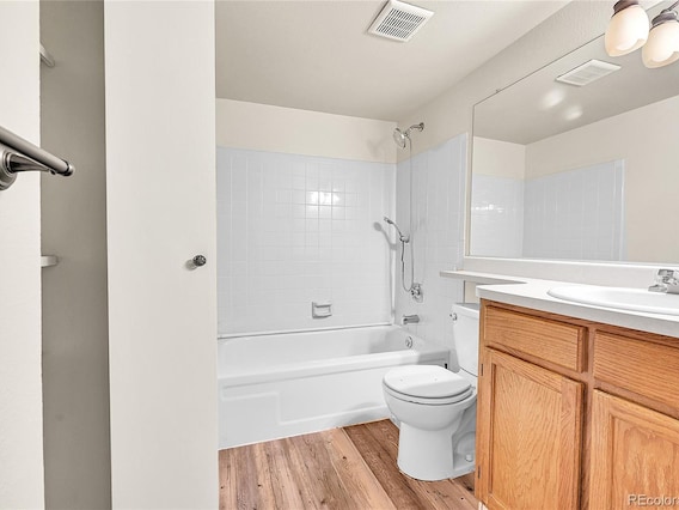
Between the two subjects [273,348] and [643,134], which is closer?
[643,134]

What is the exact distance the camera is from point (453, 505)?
4.63 ft

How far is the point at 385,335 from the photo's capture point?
2.85 meters

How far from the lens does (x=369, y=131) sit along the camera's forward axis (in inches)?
114

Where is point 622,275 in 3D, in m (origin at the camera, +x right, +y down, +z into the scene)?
(1.10, 0.08, 1.34)

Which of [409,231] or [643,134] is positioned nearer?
[643,134]

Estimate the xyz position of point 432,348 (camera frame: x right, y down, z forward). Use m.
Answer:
(0.62, 0.64, 2.27)

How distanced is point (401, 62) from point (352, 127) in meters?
0.86

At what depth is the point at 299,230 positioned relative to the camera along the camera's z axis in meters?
2.67

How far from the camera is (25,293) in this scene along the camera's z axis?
43cm

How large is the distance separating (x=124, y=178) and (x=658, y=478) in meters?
1.53

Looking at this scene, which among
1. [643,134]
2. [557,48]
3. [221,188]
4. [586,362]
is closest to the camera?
[586,362]

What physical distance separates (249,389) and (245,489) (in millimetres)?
477

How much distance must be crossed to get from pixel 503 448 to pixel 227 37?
2.24 meters

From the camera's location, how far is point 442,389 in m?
1.57

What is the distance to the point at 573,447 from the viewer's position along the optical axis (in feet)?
2.99

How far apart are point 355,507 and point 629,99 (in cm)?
199

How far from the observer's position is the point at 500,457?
3.76ft

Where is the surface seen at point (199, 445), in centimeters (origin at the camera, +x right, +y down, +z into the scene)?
(-46, 62, 104)

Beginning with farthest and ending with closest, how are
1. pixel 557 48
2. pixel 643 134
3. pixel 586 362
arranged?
pixel 557 48, pixel 643 134, pixel 586 362

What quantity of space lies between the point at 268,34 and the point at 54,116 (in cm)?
116

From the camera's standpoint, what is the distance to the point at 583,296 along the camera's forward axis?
109 centimetres
